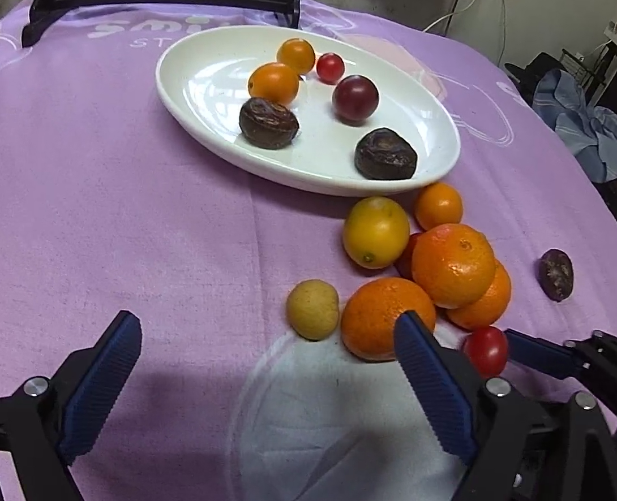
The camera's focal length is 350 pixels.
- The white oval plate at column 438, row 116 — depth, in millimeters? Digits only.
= 294
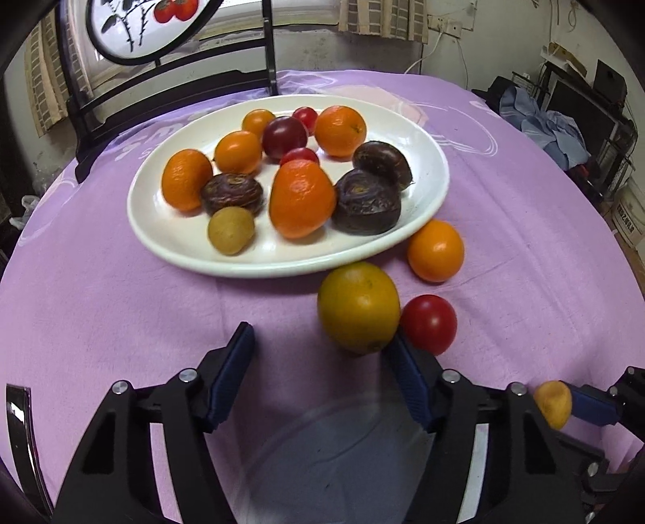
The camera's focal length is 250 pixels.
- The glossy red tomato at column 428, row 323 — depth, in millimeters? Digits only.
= 101
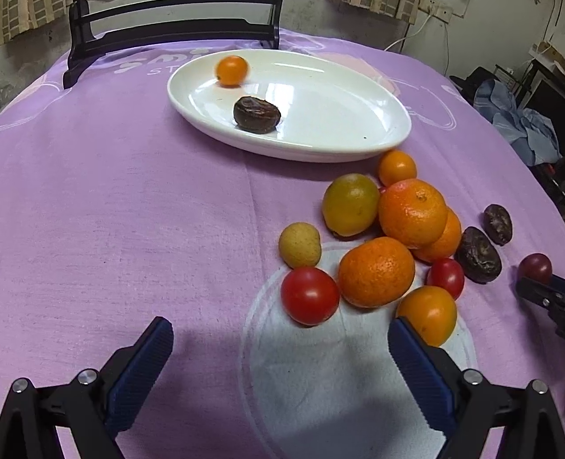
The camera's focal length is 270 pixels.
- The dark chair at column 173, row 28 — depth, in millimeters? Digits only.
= 341
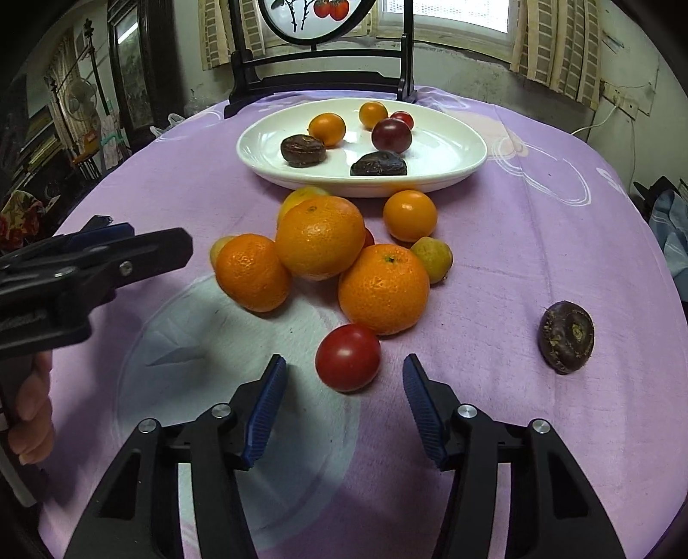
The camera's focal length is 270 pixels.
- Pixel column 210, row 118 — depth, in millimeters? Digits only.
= 406
